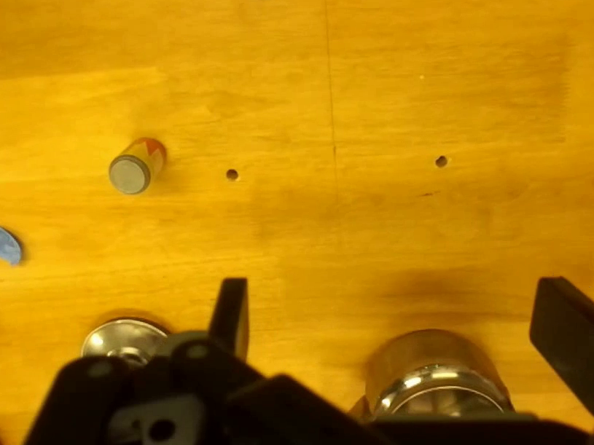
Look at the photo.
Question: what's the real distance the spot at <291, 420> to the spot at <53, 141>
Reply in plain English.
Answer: They're about 15.3 inches apart.

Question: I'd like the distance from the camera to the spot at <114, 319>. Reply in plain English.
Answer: About 18.4 inches.

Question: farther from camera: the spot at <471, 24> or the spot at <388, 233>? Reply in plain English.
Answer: The spot at <388, 233> is further.

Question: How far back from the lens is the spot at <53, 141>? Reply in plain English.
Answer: 16.3 inches.

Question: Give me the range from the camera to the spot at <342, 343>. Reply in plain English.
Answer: Estimated at 18.4 inches.

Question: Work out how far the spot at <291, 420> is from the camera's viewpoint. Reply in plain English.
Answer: 3.3 inches, roughly.

